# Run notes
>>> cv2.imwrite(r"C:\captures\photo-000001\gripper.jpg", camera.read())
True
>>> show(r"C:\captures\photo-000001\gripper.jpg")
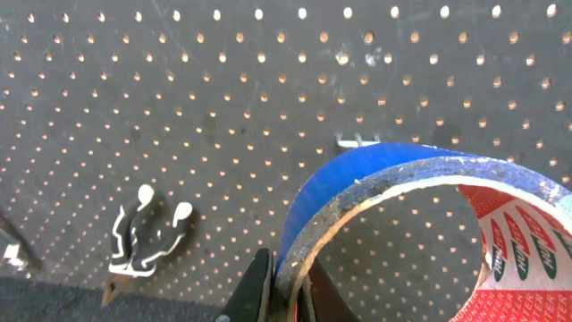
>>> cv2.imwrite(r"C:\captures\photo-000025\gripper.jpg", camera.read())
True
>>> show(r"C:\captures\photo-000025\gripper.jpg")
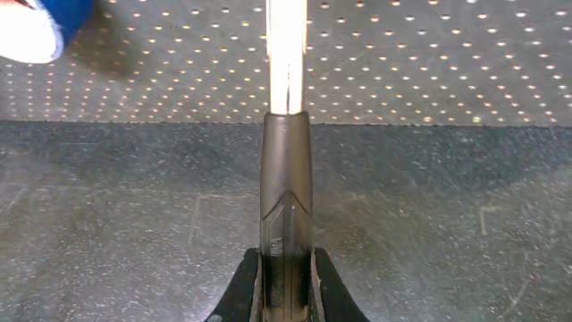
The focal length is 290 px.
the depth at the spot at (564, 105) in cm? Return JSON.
{"answer_cm": 28.9}
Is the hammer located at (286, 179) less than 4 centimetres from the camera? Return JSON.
{"answer": false}
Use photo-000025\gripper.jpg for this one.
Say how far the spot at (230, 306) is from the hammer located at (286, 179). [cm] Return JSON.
{"answer_cm": 3.5}
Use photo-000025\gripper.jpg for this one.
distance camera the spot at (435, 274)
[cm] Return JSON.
{"answer_cm": 27.8}
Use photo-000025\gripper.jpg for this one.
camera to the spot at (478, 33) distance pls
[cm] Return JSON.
{"answer_cm": 22.7}
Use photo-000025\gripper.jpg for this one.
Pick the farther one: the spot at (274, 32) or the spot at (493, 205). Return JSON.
{"answer": "spot at (493, 205)"}
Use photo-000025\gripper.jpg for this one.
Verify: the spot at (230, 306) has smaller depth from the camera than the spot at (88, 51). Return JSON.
{"answer": true}
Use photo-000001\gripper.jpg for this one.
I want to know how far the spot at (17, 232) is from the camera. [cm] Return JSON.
{"answer_cm": 32.3}
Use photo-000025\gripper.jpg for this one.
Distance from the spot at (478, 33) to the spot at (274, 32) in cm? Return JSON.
{"answer_cm": 22.4}
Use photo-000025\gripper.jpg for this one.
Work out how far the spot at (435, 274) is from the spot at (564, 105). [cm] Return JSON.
{"answer_cm": 21.1}
